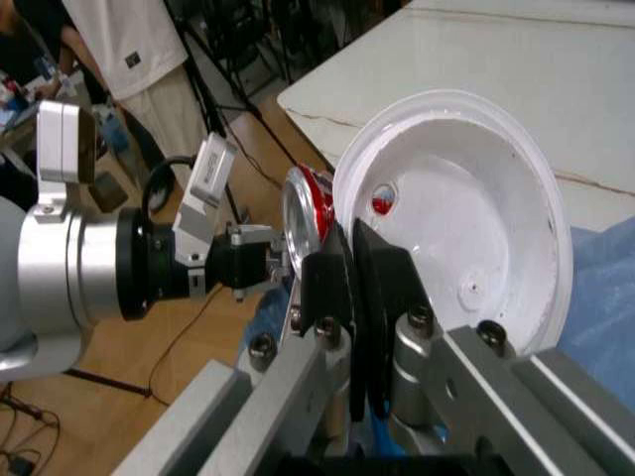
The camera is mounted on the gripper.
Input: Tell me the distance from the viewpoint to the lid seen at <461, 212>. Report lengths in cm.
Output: 15.8 cm
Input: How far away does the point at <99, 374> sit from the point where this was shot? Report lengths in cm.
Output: 168.9 cm
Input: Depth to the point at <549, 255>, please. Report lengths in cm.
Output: 14.2 cm
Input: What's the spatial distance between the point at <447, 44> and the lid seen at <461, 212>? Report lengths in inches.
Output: 24.6 in
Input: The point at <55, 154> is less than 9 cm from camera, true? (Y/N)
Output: N
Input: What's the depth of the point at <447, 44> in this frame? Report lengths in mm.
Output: 667 mm
